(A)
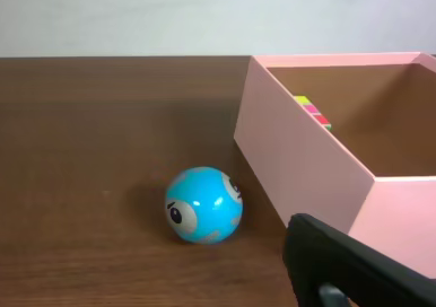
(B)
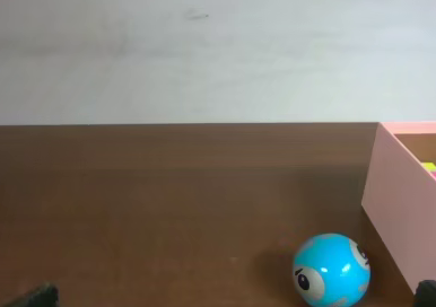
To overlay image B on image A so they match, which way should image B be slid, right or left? Left.
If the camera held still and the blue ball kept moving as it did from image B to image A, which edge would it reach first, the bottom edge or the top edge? The top edge.
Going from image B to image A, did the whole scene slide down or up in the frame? Up.
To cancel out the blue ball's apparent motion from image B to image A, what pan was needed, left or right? Left.
